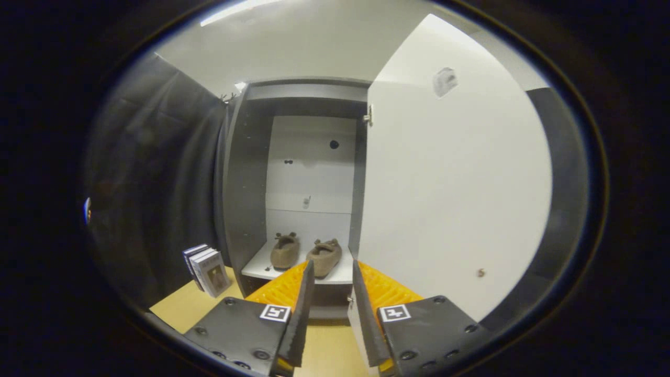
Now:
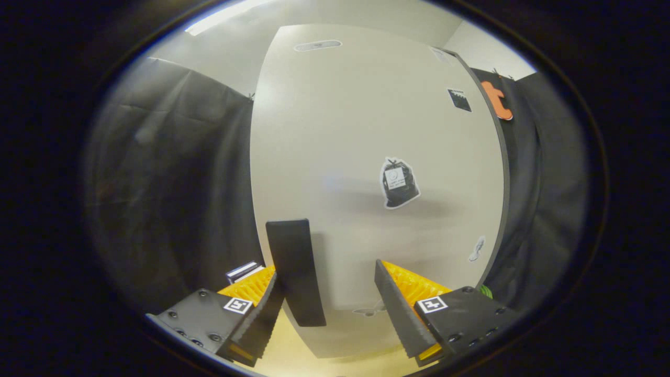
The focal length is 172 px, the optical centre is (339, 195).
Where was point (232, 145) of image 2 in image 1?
[198, 142]
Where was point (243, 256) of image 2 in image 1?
[197, 238]
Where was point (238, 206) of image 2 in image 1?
[196, 196]
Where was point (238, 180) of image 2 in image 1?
[199, 174]
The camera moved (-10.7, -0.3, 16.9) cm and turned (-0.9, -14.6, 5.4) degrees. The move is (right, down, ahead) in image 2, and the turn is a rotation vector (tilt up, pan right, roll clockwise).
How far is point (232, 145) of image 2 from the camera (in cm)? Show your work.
In image 1: (198, 142)
Lens distortion: too large to triangulate
Depth by eye ≈ 73.1 cm
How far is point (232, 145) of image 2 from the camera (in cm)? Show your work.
In image 1: (198, 142)
Lens distortion: too large to triangulate
Depth by eye ≈ 73.4 cm
